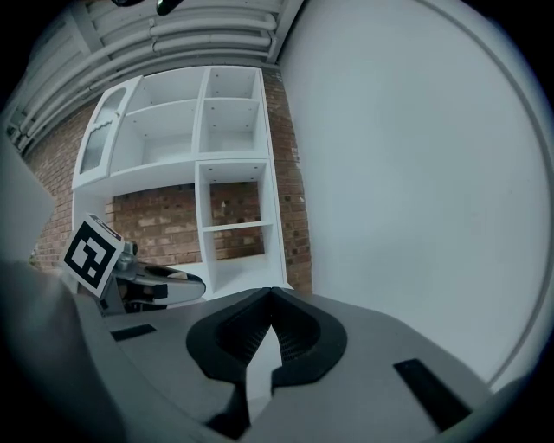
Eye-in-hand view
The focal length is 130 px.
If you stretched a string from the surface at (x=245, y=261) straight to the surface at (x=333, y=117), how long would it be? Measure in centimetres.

85.4 cm

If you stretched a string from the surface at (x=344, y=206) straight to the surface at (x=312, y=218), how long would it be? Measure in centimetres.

27.1 cm

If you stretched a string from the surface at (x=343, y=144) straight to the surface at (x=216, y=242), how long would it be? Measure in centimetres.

80.8 cm

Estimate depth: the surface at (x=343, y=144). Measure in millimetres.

485 mm

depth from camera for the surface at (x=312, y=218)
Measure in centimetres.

80.1 cm

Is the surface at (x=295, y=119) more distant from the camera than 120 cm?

No

